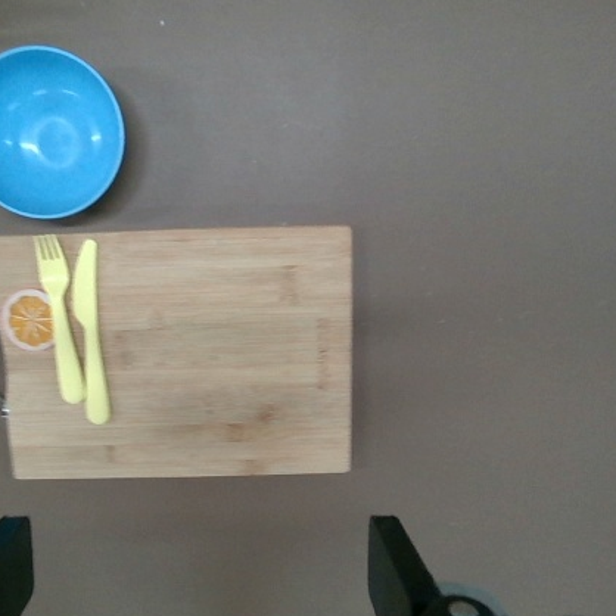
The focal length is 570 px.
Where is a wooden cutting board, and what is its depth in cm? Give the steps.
Location: (224, 320)
Edges: (4, 357), (350, 349)
Size in pixels = √((350 − 4)² + (357 − 349)²) = 346 px
Physical size ≈ 32.3 cm
Depth = focal length × physical size ÷ size in pixels = 570 × 32.3 ÷ 346 = 53.2 cm
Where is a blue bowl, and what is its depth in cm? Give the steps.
Location: (42, 126)
Edges: (41, 46), (41, 217)
Size in pixels = 217 − 46 = 171 px
Physical size ≈ 13.3 cm
Depth = focal length × physical size ÷ size in pixels = 570 × 13.3 ÷ 171 = 44.3 cm
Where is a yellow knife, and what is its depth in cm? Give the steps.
Location: (87, 266)
Edges: (82, 247), (96, 423)
Size in pixels = √((96 − 82)² + (423 − 247)²) = 177 px
Physical size ≈ 16.5 cm
Depth = focal length × physical size ÷ size in pixels = 570 × 16.5 ÷ 177 = 53.1 cm
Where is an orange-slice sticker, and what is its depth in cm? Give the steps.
Location: (24, 314)
Edges: (26, 289), (26, 350)
Size in pixels = 350 − 289 = 61 px
Physical size ≈ 5.6 cm
Depth = focal length × physical size ÷ size in pixels = 570 × 5.6 ÷ 61 = 52.3 cm
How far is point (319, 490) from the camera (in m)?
0.57
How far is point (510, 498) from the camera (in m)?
0.57
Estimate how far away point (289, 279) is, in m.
0.52
